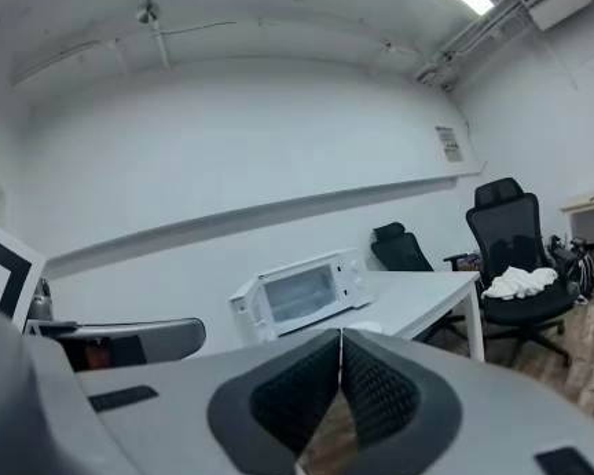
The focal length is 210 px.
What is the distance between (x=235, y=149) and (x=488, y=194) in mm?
2062

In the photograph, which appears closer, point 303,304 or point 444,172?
point 303,304

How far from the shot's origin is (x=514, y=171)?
6.246ft

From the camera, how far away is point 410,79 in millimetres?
2321

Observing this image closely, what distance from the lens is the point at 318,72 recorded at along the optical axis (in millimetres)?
1987

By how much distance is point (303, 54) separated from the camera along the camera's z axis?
6.331ft

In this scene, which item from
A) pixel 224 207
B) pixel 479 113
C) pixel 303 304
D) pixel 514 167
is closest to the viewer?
pixel 303 304

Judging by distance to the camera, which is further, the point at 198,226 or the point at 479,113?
the point at 479,113

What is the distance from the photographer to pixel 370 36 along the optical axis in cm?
165.3

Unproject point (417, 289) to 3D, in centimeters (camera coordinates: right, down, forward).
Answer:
(53.1, 24.5, 81.8)

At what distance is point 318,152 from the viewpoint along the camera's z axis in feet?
6.113

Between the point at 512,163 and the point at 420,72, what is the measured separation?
77.51 inches

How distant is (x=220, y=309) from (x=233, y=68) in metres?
2.311

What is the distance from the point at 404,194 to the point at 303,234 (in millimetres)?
1321

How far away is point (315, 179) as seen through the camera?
1826 mm

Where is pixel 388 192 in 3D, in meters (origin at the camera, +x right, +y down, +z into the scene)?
(1.015, -0.511, 2.128)

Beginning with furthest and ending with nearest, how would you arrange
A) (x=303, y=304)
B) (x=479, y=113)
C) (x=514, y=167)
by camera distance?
(x=479, y=113) → (x=514, y=167) → (x=303, y=304)

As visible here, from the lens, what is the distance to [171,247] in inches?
64.75

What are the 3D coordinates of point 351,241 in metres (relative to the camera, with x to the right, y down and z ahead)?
(0.527, 0.043, 1.969)

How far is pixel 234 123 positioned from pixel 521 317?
2.482 m

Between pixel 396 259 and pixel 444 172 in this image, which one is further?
pixel 444 172

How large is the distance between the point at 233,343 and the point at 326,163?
178.9cm

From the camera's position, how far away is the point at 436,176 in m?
2.187
